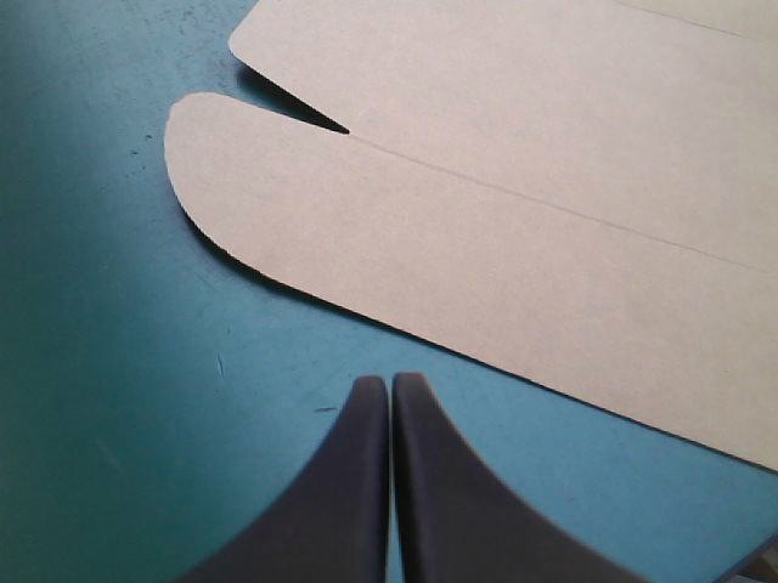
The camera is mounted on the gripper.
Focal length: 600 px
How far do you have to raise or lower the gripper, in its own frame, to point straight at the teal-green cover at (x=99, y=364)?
Move 2.5 in down.

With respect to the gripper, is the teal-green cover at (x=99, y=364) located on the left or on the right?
Left, I think.

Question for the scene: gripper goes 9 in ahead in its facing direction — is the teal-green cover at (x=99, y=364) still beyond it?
no

